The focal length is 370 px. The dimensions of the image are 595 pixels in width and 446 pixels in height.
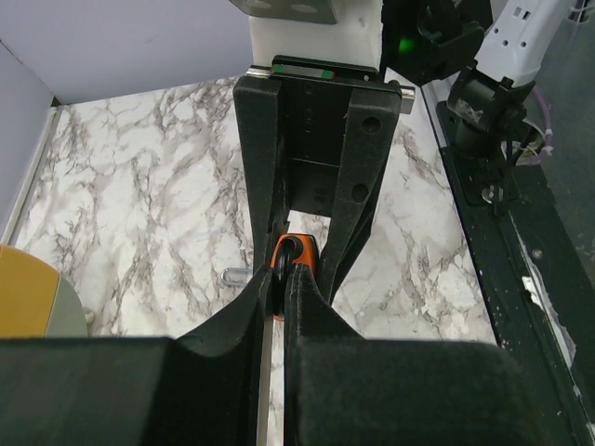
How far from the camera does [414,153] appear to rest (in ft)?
1.855

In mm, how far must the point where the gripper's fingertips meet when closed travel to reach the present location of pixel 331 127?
76

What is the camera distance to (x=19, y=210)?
637 millimetres

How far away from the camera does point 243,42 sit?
27.55 inches

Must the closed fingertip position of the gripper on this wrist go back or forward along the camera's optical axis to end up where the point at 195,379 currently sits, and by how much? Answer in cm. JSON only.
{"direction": "back", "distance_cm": 11.5}

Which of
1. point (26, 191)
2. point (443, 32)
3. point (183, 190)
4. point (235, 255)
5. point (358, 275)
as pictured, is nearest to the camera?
point (443, 32)

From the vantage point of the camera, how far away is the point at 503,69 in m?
0.404

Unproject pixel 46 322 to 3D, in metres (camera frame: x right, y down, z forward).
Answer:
(-0.291, 0.108, 0.412)

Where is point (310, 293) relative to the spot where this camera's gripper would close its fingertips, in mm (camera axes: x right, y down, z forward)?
(10, 1, -40)

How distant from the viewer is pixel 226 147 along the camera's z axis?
0.630m

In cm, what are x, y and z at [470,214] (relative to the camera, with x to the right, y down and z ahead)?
(23.6, -1.9, 50.3)

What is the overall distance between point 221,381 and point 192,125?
682 millimetres

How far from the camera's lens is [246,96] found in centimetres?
15.9

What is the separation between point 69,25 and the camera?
0.656m

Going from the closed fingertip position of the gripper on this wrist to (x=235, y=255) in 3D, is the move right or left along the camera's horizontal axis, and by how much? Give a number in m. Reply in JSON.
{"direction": "left", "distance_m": 0.087}

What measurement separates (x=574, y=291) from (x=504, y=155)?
0.206 meters

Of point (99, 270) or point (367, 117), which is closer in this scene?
point (367, 117)

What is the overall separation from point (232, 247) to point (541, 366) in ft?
1.353

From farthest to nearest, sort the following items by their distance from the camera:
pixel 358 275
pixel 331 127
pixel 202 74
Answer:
pixel 202 74 > pixel 358 275 > pixel 331 127

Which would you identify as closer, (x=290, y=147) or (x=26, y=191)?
(x=290, y=147)

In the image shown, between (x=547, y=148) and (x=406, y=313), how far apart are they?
0.324m

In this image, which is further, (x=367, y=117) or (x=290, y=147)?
(x=290, y=147)

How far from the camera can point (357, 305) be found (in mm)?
469

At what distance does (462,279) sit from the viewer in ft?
1.523

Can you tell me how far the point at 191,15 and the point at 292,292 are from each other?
70.3cm

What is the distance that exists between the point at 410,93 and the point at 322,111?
40 millimetres

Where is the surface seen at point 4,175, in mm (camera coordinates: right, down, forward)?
(-528, -94, 642)
